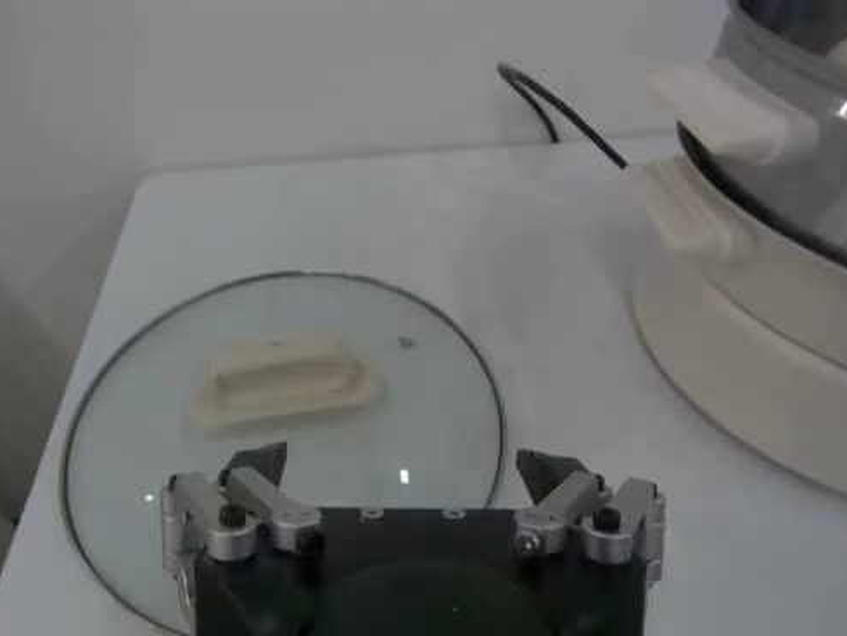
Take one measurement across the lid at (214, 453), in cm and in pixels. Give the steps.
Real size: about 27.7 cm
Endpoints: (67, 516), (471, 346)
Size in pixels = sqrt((471 - 67)^2 + (516 - 346)^2) = 438 px
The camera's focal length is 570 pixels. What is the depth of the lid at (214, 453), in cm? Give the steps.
Distance from the camera = focal length * real size / size in pixels = 570 * 27.7 / 438 = 36.0 cm
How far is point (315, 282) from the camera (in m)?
0.46
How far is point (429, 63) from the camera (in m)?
0.56
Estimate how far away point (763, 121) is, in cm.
25.4
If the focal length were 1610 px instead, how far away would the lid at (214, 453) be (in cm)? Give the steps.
Distance from the camera = focal length * real size / size in pixels = 1610 * 27.7 / 438 = 101.8 cm
